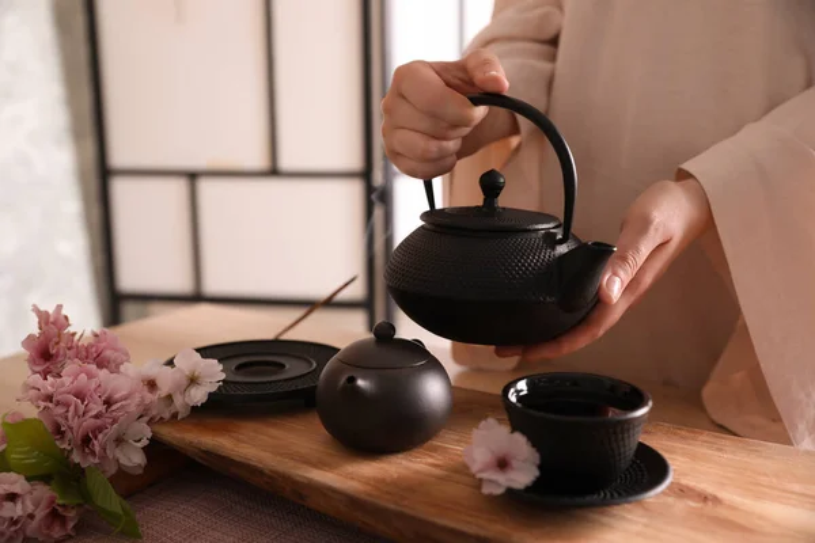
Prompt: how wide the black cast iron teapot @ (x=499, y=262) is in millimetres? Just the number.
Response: 140

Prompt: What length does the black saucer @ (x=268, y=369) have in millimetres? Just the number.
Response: 131

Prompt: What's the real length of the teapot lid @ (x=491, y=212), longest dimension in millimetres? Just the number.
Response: 96

